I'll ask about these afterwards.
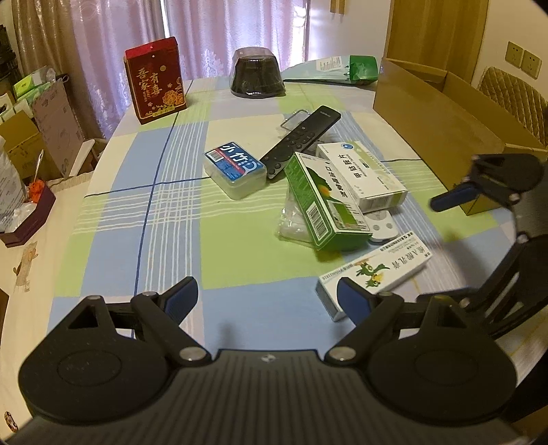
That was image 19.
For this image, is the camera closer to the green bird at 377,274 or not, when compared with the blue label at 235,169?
yes
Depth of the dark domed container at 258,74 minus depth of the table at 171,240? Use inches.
Measured from the camera, the dark domed container at 258,74 sits behind the table at 171,240 by 8.7 inches.
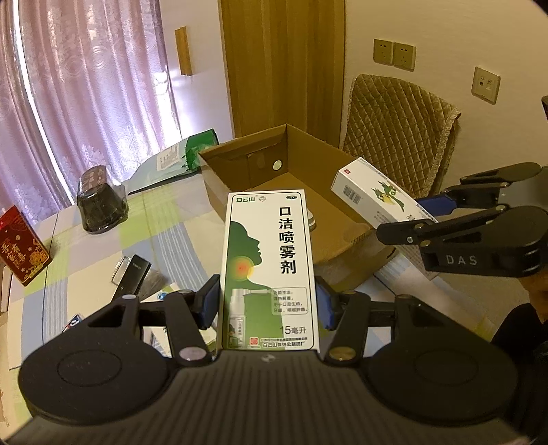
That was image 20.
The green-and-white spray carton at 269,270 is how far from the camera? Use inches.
In this image, the depth of the green-and-white spray carton at 269,270 is roughly 5.6 inches.
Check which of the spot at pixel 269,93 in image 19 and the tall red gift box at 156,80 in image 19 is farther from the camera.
Of the spot at pixel 269,93 in image 19 and the tall red gift box at 156,80 in image 19, the one farther from the camera is the spot at pixel 269,93 in image 19.
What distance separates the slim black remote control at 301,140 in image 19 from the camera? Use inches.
The z-distance from the camera to the slim black remote control at 301,140 in image 19 is 13.7 inches.
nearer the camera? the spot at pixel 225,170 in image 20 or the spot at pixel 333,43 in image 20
Out of the spot at pixel 225,170 in image 20 and the spot at pixel 333,43 in image 20, closest to the camera is the spot at pixel 225,170 in image 20.
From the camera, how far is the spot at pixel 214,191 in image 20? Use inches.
The z-distance from the camera to the spot at pixel 214,191 in image 20 is 18.0 inches.
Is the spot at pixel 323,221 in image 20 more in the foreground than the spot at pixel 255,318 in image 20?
no
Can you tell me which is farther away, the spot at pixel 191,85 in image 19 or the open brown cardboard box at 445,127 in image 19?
Between the open brown cardboard box at 445,127 in image 19 and the spot at pixel 191,85 in image 19, the one that lies farther from the camera is the spot at pixel 191,85 in image 19.
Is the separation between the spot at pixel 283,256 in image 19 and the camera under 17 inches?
yes
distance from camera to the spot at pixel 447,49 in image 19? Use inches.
Along the camera's viewing axis, the spot at pixel 447,49 in image 19 is 24.0 inches out.
